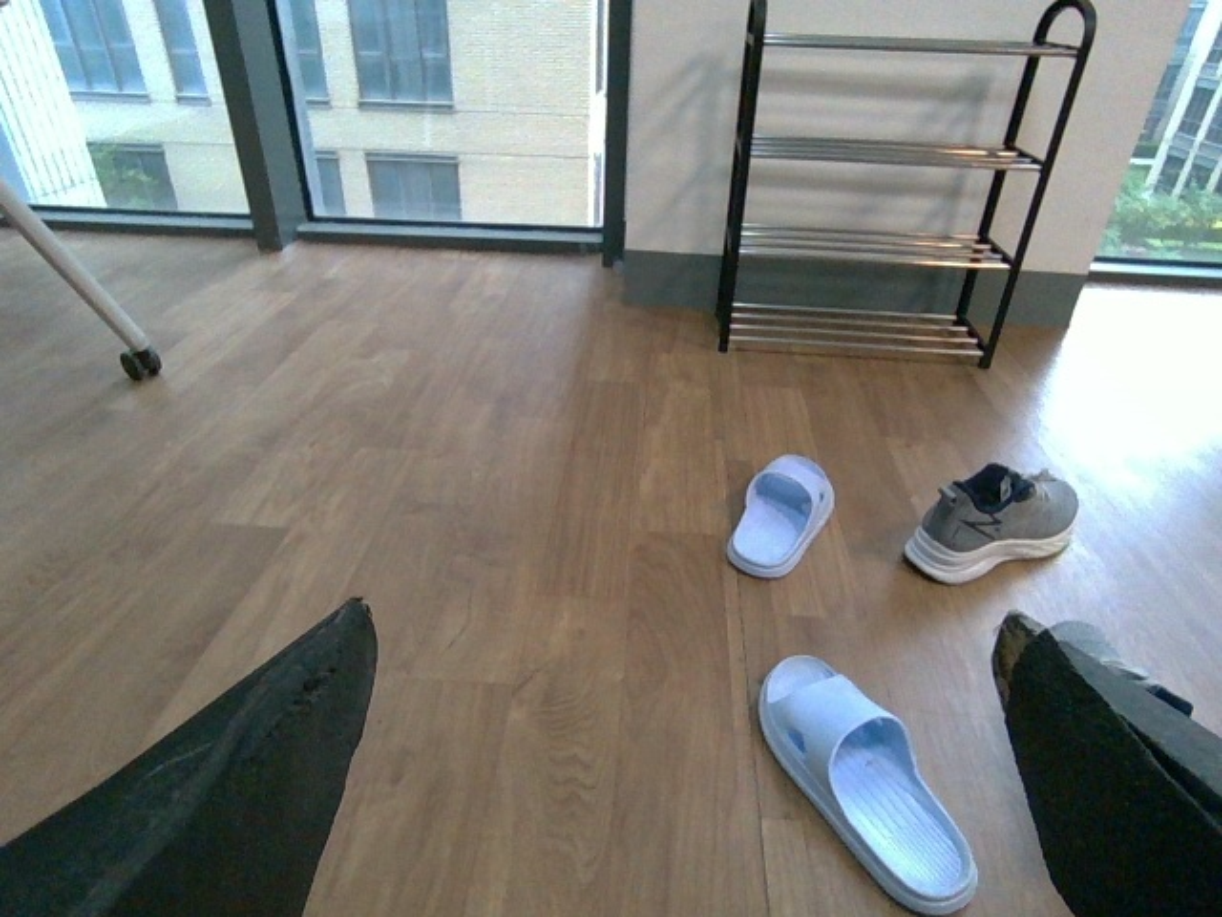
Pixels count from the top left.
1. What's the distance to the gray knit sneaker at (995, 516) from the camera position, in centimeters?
86.9 cm
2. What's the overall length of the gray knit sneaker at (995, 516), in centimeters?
22.0 cm
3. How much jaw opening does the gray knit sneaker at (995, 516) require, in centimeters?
10.2 cm
